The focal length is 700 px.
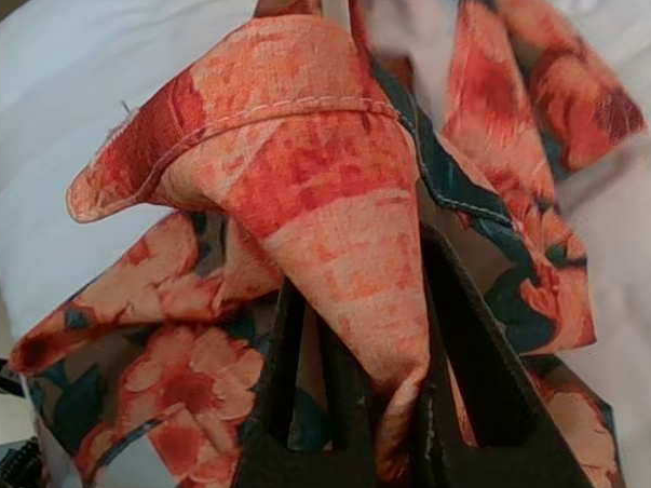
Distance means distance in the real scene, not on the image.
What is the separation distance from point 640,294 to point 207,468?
0.860ft

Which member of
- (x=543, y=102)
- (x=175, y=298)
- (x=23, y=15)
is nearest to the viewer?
(x=543, y=102)

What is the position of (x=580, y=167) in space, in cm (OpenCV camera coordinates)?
(14.7, -4.4, 40.2)

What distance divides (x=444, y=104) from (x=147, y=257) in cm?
26.9

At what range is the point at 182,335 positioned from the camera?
1.539ft

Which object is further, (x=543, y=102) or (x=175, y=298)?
(x=175, y=298)

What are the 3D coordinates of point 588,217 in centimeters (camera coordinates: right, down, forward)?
(15.6, -1.6, 41.1)

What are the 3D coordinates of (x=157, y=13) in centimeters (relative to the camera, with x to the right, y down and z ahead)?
(-15.9, -21.7, 65.2)

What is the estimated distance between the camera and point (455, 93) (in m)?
0.292

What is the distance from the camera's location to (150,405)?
44.7 cm

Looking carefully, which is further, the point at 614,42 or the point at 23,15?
the point at 23,15

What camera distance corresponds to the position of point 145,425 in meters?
0.428

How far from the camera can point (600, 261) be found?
1.294 ft

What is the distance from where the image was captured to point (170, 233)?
484mm

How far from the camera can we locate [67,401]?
453 mm

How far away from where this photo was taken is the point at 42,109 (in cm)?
65.0

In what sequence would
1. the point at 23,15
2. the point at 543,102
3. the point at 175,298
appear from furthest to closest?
the point at 23,15, the point at 175,298, the point at 543,102

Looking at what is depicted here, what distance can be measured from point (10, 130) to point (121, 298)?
0.959 ft

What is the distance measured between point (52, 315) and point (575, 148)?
365 mm

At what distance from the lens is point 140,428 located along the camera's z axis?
42.8 centimetres

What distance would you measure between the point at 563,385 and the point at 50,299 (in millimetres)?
390

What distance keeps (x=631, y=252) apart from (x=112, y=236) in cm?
36.5
